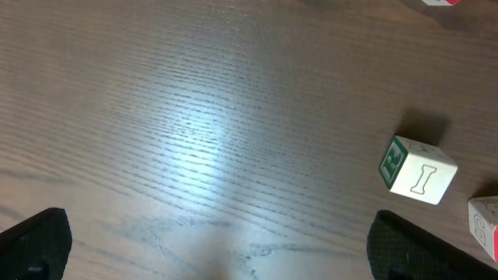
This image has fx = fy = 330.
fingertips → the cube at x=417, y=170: 6.5 in
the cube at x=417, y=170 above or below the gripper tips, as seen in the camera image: above
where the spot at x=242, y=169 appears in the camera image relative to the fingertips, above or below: above
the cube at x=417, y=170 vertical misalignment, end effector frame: 1.9 in down
